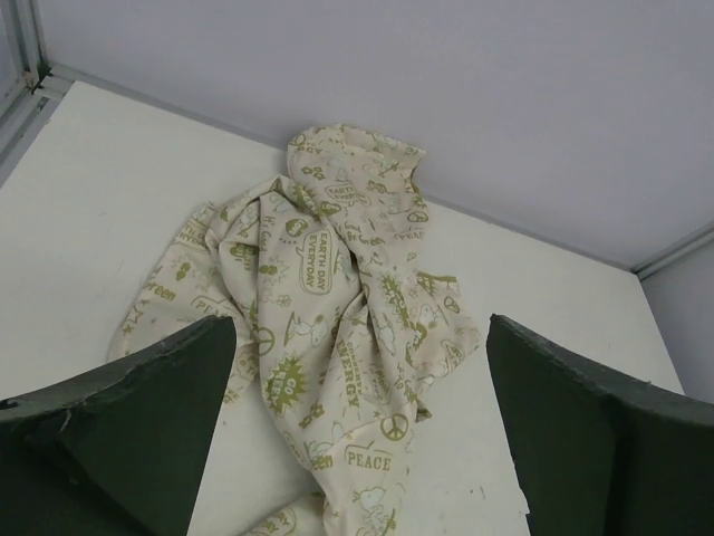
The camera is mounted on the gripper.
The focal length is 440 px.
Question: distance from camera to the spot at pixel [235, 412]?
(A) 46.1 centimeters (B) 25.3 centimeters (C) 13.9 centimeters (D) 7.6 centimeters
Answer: (A)

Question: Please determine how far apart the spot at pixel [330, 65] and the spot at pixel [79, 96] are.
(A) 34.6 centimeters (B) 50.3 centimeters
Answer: (A)

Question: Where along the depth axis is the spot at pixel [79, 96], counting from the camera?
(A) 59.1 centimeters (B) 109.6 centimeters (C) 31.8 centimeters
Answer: (A)

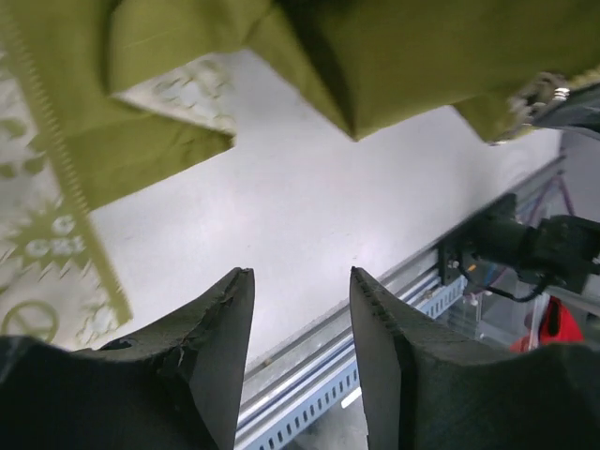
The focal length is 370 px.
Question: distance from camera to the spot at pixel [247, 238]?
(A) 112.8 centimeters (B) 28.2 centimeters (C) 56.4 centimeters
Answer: (B)

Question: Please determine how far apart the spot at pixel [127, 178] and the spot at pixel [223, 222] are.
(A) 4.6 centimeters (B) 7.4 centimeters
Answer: (B)

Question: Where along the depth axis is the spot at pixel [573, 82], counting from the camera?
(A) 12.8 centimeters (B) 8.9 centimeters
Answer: (A)

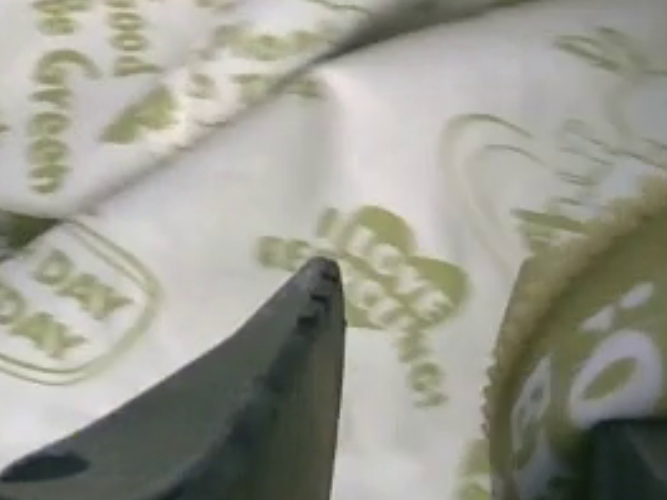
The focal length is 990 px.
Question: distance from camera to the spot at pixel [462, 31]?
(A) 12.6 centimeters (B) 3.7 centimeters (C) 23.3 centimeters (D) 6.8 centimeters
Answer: (C)

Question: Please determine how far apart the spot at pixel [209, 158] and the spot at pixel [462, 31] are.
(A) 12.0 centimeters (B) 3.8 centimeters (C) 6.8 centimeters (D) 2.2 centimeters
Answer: (C)

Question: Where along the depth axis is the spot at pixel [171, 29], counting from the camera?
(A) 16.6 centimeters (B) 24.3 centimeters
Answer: (B)

